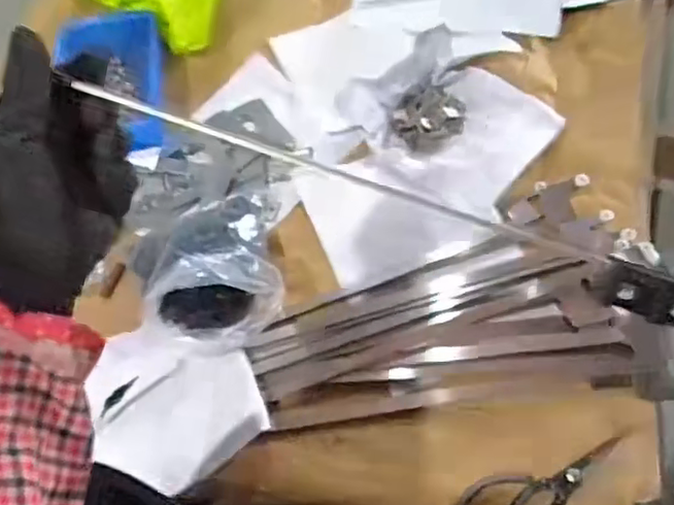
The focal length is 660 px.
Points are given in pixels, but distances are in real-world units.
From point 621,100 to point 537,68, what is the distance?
11.4cm

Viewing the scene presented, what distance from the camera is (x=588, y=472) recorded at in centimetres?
65.4

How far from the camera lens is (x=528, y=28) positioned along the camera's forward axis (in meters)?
0.906

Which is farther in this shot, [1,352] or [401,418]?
[401,418]

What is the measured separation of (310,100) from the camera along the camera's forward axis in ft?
2.979

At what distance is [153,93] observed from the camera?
2.944 ft

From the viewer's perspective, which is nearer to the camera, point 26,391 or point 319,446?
point 26,391

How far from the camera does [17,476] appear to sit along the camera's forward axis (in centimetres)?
27.1

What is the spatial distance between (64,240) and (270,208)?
484 millimetres

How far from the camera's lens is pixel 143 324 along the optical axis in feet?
2.332

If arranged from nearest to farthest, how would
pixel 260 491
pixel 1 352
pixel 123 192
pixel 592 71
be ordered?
pixel 1 352 < pixel 123 192 < pixel 260 491 < pixel 592 71

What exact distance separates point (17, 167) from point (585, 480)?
0.585 metres

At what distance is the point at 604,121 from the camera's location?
852mm

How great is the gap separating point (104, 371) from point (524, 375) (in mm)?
435

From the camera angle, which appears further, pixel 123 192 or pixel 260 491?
pixel 260 491

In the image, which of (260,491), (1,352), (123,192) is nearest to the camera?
(1,352)

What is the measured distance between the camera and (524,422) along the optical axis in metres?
0.671

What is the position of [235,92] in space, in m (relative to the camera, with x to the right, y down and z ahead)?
(-0.137, -0.216, 0.896)

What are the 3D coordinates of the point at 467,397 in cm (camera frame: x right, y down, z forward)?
(13.5, 15.0, 69.0)

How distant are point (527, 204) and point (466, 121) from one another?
0.135m

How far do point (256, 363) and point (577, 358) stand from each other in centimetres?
33.7

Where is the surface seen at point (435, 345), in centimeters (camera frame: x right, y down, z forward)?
(10.7, 10.1, 72.3)

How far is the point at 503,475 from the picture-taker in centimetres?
66.0
